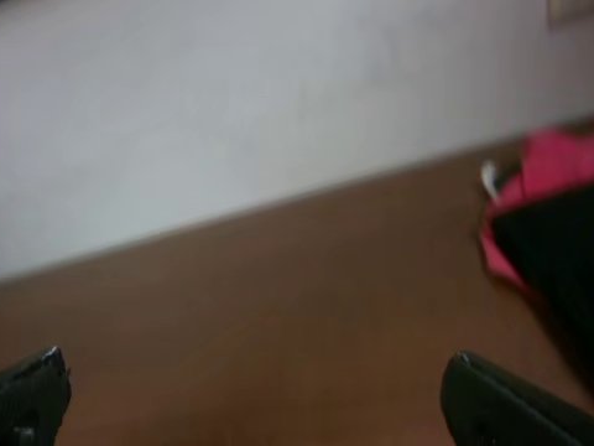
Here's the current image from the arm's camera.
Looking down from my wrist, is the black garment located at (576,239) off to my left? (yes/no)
No.
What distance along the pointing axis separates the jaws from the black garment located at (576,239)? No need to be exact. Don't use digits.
Twenty-one centimetres.
